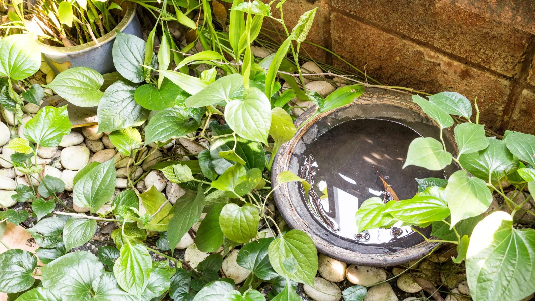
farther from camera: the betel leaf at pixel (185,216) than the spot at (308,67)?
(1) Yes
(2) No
2
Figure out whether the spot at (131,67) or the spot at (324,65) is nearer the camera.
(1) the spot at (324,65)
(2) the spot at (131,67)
2
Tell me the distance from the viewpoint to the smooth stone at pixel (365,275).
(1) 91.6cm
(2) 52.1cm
1
